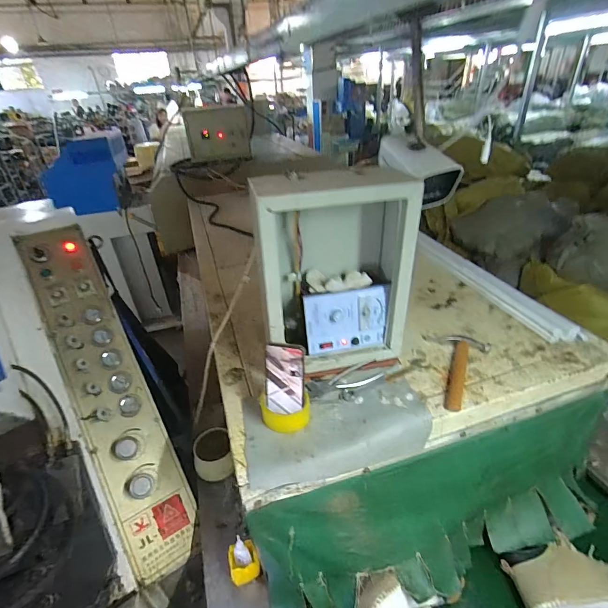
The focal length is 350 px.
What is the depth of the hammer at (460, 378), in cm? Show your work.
Opposite edges: (456, 335), (456, 412)
Actual size across the view ≈ 17.1 cm
Apparent size = 412 − 335 = 77 px
Depth = focal length × actual size ÷ apparent size = 350 × 17.1 ÷ 77 = 77.7 cm
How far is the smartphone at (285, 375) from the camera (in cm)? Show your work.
Opposite edges: (285, 345), (284, 415)
Actual size across the view ≈ 13.2 cm
Apparent size = √((285 − 284)² + (415 − 345)²) = 70 px
Depth = focal length × actual size ÷ apparent size = 350 × 13.2 ÷ 70 = 66.0 cm
